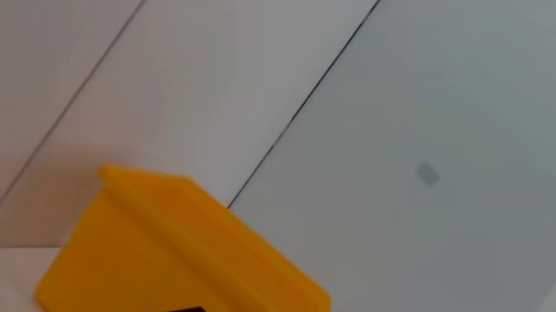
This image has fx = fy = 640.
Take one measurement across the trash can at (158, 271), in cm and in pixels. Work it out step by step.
Actual size ≈ 22.6 cm
Edges: (56, 256), (329, 298)
Size in pixels = sqrt((329 - 56)^2 + (298 - 256)^2) = 276 px
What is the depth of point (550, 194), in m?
0.80
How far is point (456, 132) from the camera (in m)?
0.83
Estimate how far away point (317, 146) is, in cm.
87.1
